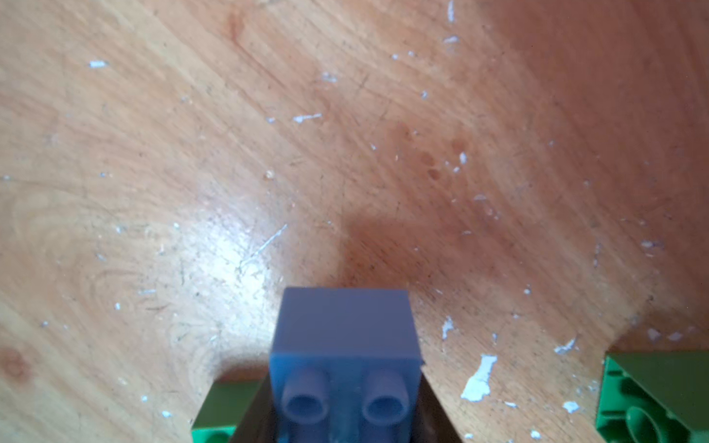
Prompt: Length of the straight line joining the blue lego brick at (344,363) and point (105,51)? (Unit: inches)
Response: about 4.2 in

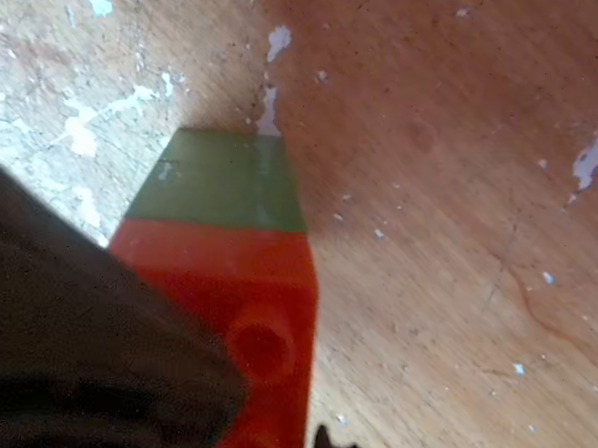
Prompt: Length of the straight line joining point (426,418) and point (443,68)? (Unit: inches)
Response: about 3.8 in

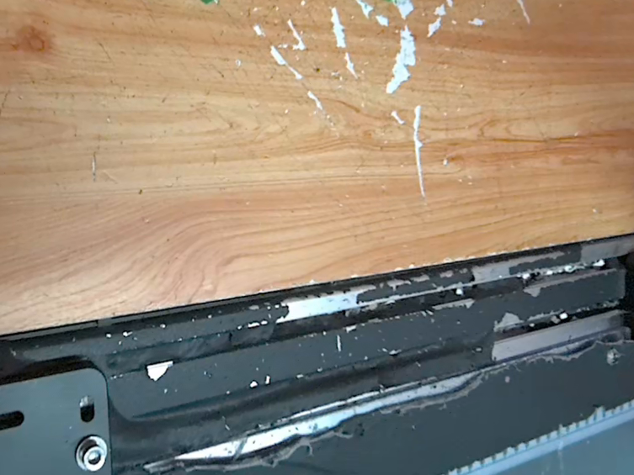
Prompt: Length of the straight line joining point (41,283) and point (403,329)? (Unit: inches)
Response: about 8.4 in

